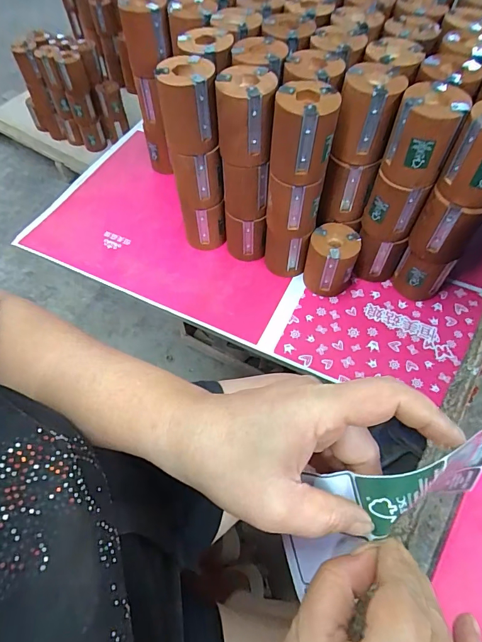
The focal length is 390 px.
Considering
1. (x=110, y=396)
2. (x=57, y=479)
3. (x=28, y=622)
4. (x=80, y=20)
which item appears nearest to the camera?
(x=28, y=622)

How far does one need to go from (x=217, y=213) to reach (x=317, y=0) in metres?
0.394

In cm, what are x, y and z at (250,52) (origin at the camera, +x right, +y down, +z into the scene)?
(1.3, -37.9, 55.5)

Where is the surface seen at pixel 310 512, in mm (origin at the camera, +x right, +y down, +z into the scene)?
(30, 83, 171)

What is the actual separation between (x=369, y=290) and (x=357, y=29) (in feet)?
1.341

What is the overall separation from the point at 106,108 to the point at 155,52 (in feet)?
2.446

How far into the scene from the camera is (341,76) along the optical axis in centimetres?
52.2

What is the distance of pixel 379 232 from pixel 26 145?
57.25 inches

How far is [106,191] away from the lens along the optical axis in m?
0.859

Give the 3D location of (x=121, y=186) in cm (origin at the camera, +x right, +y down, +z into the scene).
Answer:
(-26.2, -29.5, 86.6)

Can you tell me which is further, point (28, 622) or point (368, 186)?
point (368, 186)

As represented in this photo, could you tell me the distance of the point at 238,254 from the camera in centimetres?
73.4

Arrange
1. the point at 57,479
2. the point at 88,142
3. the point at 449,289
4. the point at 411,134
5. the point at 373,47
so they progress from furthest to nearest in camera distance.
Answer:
the point at 88,142
the point at 449,289
the point at 373,47
the point at 411,134
the point at 57,479

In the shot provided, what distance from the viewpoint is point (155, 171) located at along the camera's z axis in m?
0.865

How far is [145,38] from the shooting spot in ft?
2.200

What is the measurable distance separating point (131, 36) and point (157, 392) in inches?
27.77

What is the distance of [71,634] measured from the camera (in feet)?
0.476

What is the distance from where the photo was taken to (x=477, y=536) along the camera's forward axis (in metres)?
0.293

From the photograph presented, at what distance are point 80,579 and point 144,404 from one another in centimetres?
7.6

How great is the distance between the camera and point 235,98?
0.493 m

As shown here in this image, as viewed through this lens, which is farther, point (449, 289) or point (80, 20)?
point (80, 20)

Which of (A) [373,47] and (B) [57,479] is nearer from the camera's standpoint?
(B) [57,479]

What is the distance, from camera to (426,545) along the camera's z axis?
291 millimetres
